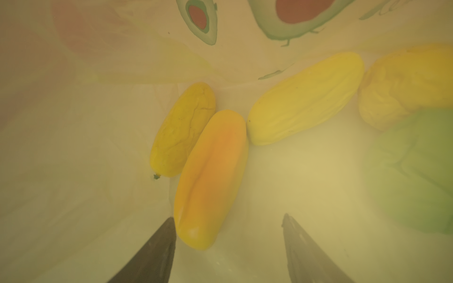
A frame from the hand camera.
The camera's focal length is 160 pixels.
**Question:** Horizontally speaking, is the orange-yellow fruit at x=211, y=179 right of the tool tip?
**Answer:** no

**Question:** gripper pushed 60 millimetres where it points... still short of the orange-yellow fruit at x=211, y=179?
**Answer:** no

